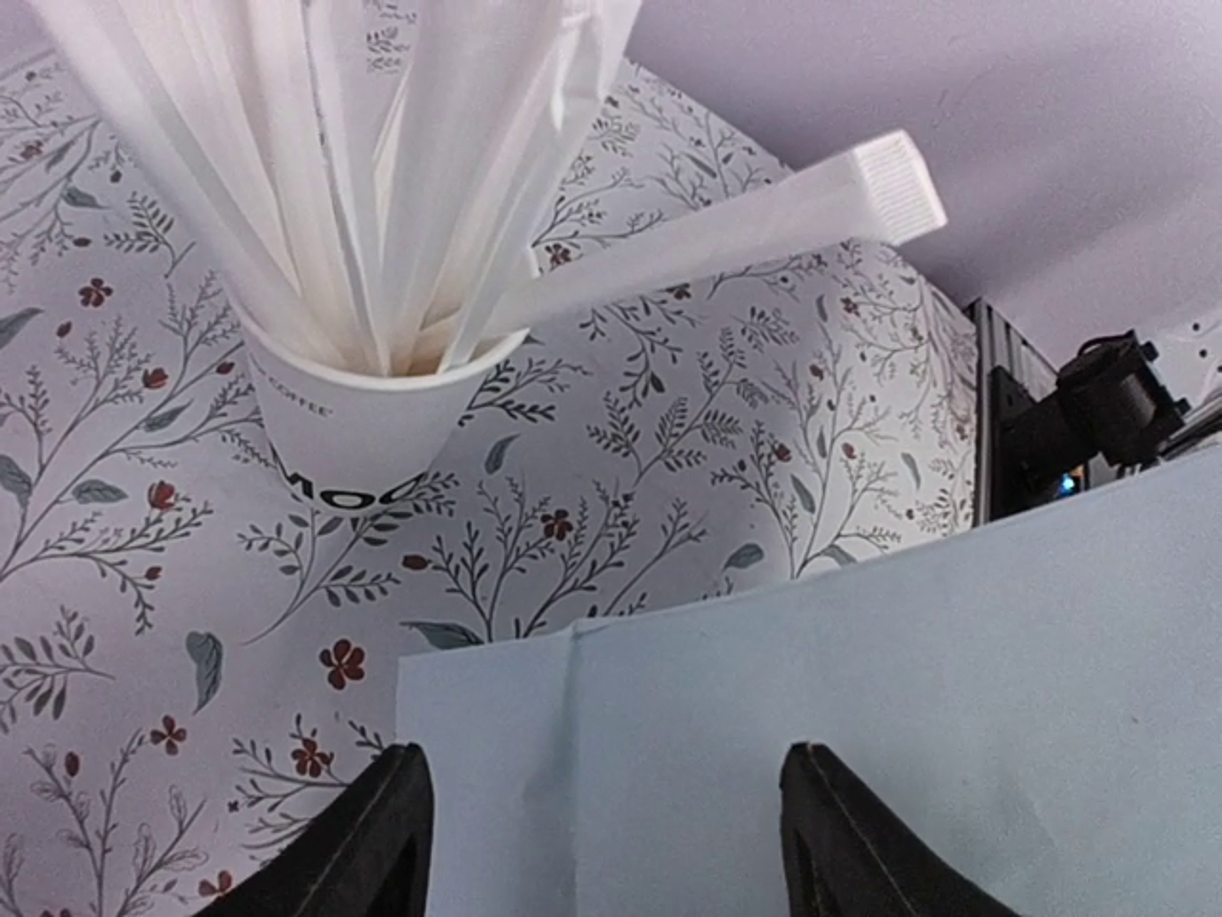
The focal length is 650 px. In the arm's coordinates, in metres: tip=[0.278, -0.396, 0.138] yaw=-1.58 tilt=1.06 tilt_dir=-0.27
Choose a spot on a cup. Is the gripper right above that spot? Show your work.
Cup: at (354, 438)
Going straight down, the gripper lands at: (445, 792)
Offset right in the picture ≈ -0.049 m
Offset up in the picture ≈ 0.087 m
Picture right, in the arm's axes = (cos(yaw), sin(yaw)) = (cos(-1.58), sin(-1.58)) = (-0.009, -1.000)
Picture up, in the arm's axes = (-sin(yaw), cos(yaw)) = (1.000, -0.009)
Move = offset right × picture right + offset up × picture up = -0.049 × (-0.009, -1.000) + 0.087 × (1.000, -0.009) = (0.087, 0.048) m
New position = tip + move = (0.278, -0.396) + (0.087, 0.048) = (0.365, -0.348) m
Distance to move = √(0.087² + 0.048²) = 0.099 m
Lined up (within 0.02 m)? 0.099 ≥ 0.02, so no
